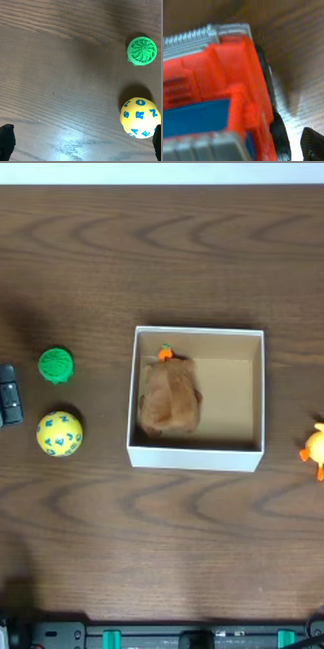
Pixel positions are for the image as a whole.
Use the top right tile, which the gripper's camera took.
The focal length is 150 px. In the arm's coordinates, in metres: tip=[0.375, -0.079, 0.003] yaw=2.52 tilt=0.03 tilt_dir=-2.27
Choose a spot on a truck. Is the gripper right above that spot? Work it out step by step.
Truck: at (198, 98)
Where the gripper would land: (234, 121)
Gap right in the image ~ -0.013 m
Gap up in the image ~ 0.041 m
Image right, in the arm's axes = (cos(yaw), sin(yaw)) = (cos(2.52), sin(2.52)) = (-0.813, 0.582)
Image up, in the arm's axes = (-sin(yaw), cos(yaw)) = (-0.582, -0.813)
Move = gap right * image right + gap up * image up = -0.013 * (-0.813, 0.582) + 0.041 * (-0.582, -0.813) = (-0.013, -0.041) m
New position = tip + move = (0.375, -0.079) + (-0.013, -0.041) = (0.362, -0.120) m
Distance to move = sqrt((-0.013)**2 + (-0.041)**2) = 0.043 m
Lined up (within 0.02 m)? 0.043 >= 0.02, so no
